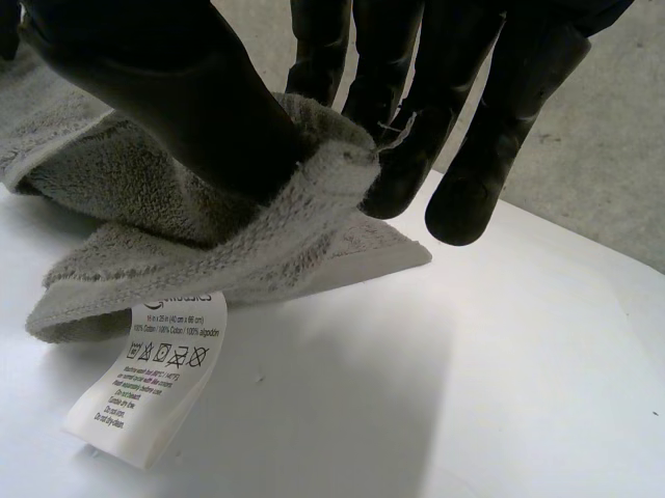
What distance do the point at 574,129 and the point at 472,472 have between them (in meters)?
0.556

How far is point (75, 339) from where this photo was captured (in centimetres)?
15.4

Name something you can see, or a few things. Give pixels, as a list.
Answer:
- label (145, 378)

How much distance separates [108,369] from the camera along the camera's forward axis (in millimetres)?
151

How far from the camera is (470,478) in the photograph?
16.1 cm

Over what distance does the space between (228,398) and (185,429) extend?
0.064 ft

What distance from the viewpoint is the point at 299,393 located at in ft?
0.557

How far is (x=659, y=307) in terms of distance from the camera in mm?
433

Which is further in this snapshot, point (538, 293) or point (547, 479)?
point (538, 293)

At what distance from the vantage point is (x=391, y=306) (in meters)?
0.246

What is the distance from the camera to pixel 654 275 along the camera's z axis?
548 mm

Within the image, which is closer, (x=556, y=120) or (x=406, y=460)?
(x=406, y=460)

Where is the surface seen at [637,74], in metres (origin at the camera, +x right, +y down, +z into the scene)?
(0.397, -0.221, 0.522)

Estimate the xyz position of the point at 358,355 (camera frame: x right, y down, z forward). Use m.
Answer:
(0.015, 0.054, 0.201)

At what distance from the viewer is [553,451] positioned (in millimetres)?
189

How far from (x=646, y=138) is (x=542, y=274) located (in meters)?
0.317

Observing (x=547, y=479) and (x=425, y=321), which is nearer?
(x=547, y=479)

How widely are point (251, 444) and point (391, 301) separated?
13.0 centimetres
